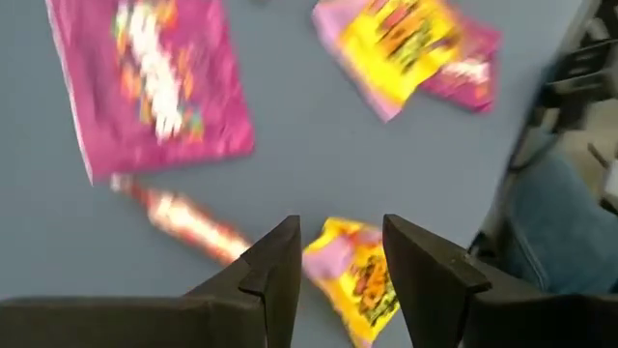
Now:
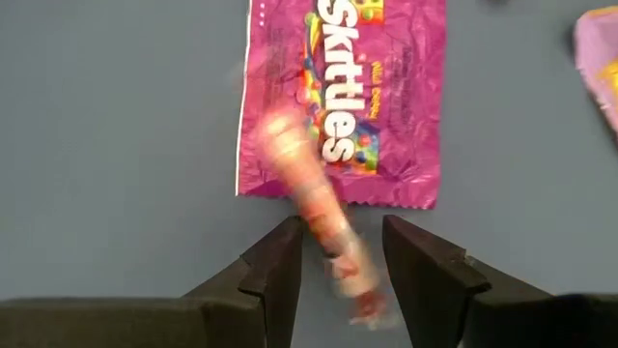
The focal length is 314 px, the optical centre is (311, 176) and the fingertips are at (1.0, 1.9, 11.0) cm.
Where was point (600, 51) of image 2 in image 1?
[331, 27]
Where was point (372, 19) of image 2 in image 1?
[167, 20]
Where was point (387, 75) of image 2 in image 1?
[194, 58]
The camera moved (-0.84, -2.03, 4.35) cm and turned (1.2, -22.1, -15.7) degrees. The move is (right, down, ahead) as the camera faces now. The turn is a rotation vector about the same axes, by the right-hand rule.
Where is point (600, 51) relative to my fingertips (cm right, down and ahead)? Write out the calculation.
Same point in image 1: (331, 27)
Lens distortion: small
Corrected for the turn = (331, 27) rotated by (-1.2, 22.1, 15.7) degrees = (506, 46)
Disparity in x = 506 − 600 = -94 px
Pixels from centre = 506 − 311 = 195 px
Depth = (focal length × move right − pixels from centre × move ahead) / disparity = (314 × (-0.84) − 195 × 4.35) / (-94) = (-263.76 − 848.25) / (-94) = -1112.01 / (-94) = 11.8 cm
Right of the camera ≈ 11.0 cm
Down from the camera ≈ -4.8 cm
From the fingertips = (right, down, depth) − fingertips = (11.0, -4.8, 11.8) − (1.0, 1.9, 11.0) = (10.0, -6.7, 0.8) cm
Is that point where the fingertips would close? no
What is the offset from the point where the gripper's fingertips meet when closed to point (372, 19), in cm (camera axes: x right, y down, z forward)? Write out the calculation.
Same point in image 1: (167, 20)
Lens distortion: small
Corrected for the turn = (167, 20) rotated by (-1.2, 22.1, 15.7) degrees = (338, 24)
Disparity in x = 338 − 372 = -34 px
Pixels from centre = 338 − 311 = 27 px
Depth = (focal length × move right − pixels from centre × move ahead) / disparity = (314 × (-0.84) − 27 × 4.35) / (-34) = (-263.76 − 117.45) / (-34) = -381.21 / (-34) = 11.2 cm
Right of the camera = (x − centre x) × depth / focal length = (372 − 311) × 11.2 / 314 = 2.2 cm
Down from the camera = (y − centre y) × depth / focal length = (19 − 176) × 11.2 / 314 = -5.6 cm
From the fingertips = (right, down, depth) − fingertips = (2.2, -5.6, 11.2) − (1.0, 1.9, 11.0) = (1.2, -7.5, 0.2) cm
Is that point where the fingertips would close? no
